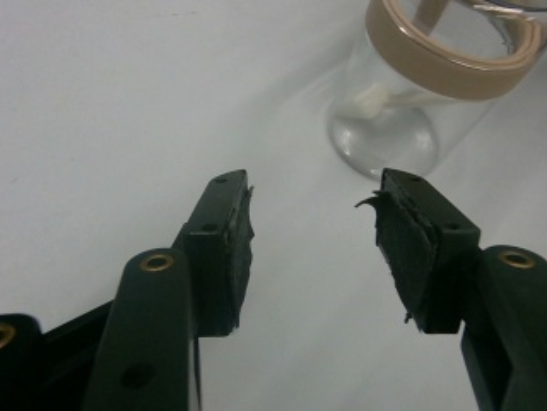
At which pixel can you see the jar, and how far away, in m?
[441,77], 0.152 m

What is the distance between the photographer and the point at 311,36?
282 millimetres

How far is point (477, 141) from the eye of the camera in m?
0.25

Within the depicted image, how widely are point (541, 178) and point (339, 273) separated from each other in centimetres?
16.5

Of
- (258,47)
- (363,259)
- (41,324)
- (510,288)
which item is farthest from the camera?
(258,47)

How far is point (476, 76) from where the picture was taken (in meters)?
0.15

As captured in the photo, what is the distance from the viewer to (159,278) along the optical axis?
7.0 cm

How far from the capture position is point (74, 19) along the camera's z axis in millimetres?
259

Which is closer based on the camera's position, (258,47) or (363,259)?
(363,259)

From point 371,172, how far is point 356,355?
107 mm

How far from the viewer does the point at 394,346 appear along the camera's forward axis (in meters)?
0.18

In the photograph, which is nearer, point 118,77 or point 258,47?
point 118,77

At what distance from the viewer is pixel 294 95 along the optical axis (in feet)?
0.83

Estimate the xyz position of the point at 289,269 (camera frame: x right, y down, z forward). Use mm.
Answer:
(9, 34, 197)

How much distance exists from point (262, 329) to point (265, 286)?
2.1 cm

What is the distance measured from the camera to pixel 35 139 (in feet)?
0.70

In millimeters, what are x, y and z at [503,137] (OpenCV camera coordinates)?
(166, -49, 259)

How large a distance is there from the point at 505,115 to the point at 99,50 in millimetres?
291
